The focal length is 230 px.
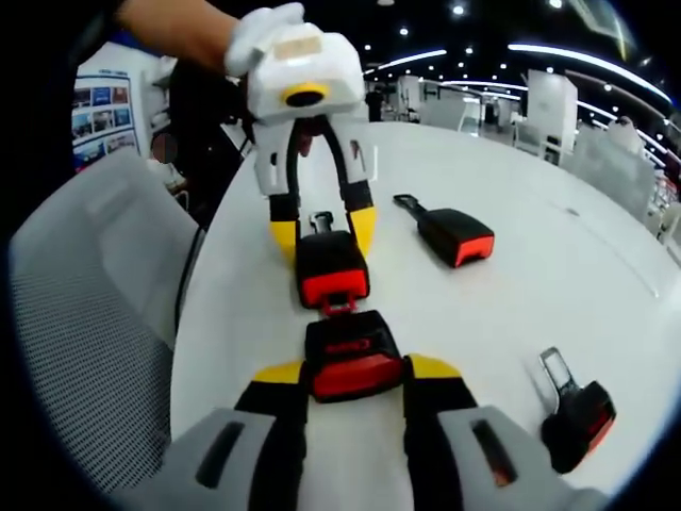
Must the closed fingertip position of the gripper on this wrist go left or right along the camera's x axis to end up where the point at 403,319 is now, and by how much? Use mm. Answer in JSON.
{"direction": "right", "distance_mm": 34}

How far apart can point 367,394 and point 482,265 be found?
0.503 ft

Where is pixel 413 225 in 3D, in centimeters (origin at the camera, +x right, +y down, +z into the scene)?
(7.3, -4.1, 24.4)

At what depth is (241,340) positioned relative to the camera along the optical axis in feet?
0.473

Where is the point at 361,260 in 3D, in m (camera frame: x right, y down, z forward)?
(0.009, -0.001, 0.159)

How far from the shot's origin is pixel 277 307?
16.8 cm

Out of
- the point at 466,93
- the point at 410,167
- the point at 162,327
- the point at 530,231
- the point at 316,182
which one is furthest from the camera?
the point at 466,93

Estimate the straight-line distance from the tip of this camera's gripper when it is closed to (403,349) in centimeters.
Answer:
3.2

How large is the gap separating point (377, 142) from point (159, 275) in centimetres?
73.8

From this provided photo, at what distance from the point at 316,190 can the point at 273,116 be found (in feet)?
0.778

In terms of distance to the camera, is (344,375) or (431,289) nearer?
(344,375)

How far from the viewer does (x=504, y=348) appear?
0.383 feet

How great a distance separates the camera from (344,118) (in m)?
0.152

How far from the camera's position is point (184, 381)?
0.113 metres

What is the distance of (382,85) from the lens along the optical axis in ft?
15.621

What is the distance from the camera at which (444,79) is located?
13.386 ft

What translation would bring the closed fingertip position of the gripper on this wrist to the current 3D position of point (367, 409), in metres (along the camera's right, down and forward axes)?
(0.006, 0.019, -0.022)

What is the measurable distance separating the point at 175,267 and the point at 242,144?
980 millimetres

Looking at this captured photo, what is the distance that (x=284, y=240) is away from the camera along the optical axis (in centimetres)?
18.3

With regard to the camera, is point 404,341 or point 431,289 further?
point 431,289

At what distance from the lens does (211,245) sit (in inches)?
10.06

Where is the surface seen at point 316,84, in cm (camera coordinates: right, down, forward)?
(-1.8, -9.7, 9.4)

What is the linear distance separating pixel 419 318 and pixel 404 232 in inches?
4.36

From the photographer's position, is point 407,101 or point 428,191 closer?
point 428,191

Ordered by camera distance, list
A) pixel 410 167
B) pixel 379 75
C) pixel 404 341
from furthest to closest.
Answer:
pixel 379 75
pixel 410 167
pixel 404 341

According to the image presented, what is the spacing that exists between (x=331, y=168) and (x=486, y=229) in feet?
1.191

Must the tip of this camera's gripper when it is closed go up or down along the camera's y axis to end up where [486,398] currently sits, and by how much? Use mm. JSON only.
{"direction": "down", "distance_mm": 19}
